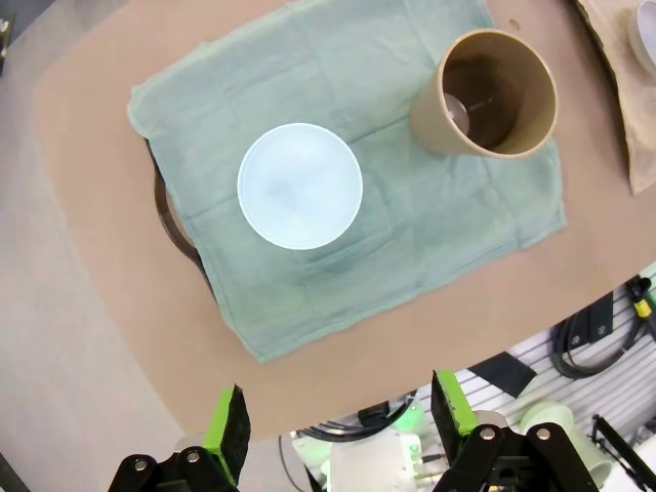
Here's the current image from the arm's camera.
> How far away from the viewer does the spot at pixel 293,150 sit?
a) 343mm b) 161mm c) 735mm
a)
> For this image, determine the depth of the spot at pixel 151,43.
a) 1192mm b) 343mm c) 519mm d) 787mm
b)
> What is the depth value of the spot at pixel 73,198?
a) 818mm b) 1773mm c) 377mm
c)
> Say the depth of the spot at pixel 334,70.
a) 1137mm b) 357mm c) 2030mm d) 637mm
b)
